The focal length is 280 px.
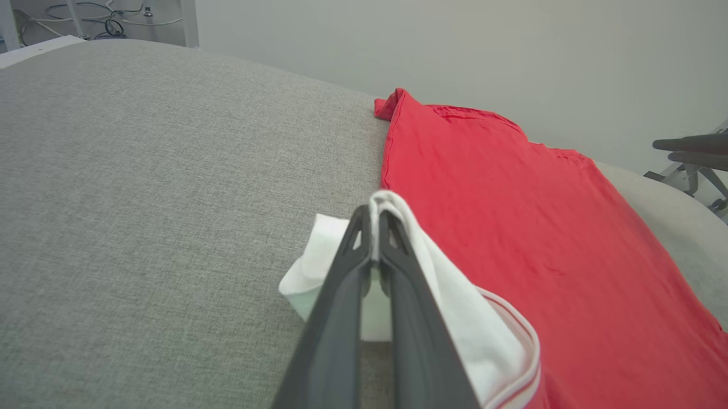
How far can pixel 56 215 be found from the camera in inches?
6.03

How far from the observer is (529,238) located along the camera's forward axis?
0.239 meters

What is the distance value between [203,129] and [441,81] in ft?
1.625

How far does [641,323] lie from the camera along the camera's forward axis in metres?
0.207

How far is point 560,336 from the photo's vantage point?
0.599ft

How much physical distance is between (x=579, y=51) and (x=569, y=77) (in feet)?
0.166

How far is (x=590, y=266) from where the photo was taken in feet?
0.769

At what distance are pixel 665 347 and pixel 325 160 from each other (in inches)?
12.16

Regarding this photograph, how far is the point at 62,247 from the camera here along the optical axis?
0.143 meters

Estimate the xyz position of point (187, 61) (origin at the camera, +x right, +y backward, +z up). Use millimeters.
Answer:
(-203, -317, 156)

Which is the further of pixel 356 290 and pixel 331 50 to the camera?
pixel 331 50

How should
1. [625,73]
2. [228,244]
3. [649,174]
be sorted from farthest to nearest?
[649,174] → [625,73] → [228,244]

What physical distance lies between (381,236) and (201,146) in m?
0.196

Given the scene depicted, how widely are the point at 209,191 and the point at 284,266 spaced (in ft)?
0.253

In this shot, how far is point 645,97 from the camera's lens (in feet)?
1.831

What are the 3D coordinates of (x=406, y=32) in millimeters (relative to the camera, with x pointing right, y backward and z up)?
(84, -522, 308)

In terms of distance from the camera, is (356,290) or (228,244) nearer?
(356,290)

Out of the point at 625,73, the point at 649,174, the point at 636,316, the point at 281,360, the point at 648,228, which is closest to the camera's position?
the point at 281,360

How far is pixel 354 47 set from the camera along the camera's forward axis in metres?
0.550

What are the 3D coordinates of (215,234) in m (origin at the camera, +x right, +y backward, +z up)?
(-0.091, -0.170, -0.025)

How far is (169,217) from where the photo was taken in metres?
0.169

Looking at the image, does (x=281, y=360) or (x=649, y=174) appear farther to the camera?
(x=649, y=174)

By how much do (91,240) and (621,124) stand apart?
2.927ft
